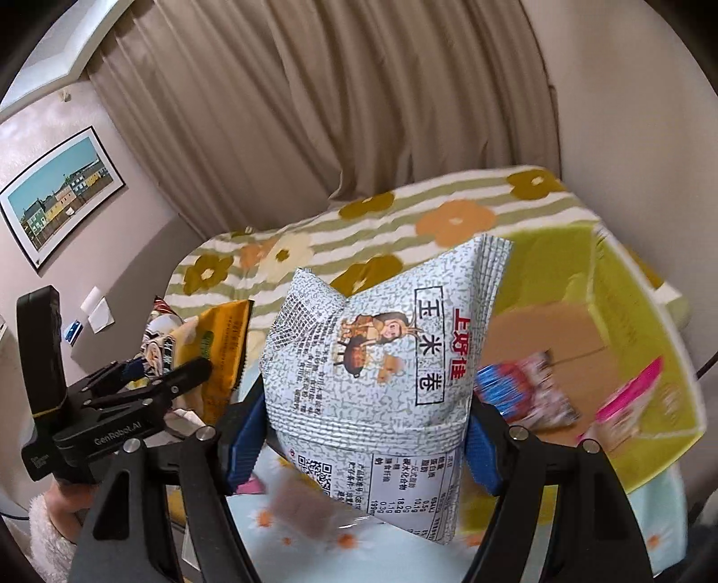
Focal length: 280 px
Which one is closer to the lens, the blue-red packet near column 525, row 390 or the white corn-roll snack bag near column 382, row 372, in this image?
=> white corn-roll snack bag
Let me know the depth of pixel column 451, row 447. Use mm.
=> 76
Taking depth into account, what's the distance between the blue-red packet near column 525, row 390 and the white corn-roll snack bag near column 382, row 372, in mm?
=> 239
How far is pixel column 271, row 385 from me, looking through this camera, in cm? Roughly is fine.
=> 9
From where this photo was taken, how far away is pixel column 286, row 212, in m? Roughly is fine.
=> 1.53
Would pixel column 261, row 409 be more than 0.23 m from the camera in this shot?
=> No.
